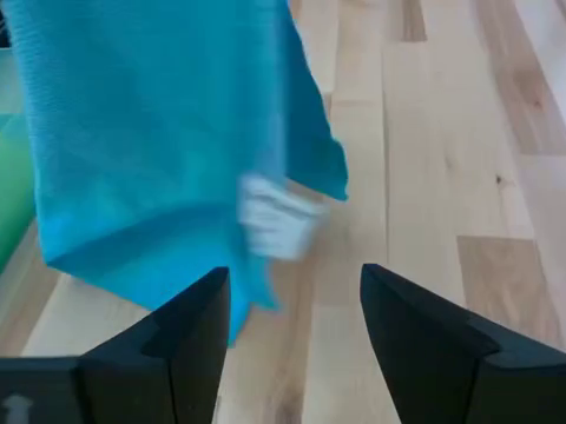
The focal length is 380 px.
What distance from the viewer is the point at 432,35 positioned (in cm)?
38.9

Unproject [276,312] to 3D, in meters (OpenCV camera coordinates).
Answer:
(-0.004, 0.060, 0.228)

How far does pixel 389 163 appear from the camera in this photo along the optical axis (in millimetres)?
293

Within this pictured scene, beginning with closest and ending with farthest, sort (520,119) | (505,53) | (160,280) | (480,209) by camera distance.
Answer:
1. (160,280)
2. (480,209)
3. (520,119)
4. (505,53)

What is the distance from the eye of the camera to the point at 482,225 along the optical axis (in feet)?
0.836

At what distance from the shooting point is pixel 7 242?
26.3 cm

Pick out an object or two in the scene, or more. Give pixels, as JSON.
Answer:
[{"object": "small white tag", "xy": [276, 220]}]

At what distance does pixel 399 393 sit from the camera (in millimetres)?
85

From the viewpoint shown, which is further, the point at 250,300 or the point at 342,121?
the point at 342,121

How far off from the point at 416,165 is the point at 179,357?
26.3 cm

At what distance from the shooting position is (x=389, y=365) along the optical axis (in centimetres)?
8.9

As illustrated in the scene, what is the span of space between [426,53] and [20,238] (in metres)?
0.388

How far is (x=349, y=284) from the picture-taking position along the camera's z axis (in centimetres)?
23.6

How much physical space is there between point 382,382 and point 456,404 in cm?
15.0

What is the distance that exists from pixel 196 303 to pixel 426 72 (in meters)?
0.346

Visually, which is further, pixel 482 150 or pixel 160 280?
pixel 482 150

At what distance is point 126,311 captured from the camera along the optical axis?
23.5 centimetres

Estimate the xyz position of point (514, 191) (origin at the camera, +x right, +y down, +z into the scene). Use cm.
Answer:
(15.7, -1.4, 26.9)
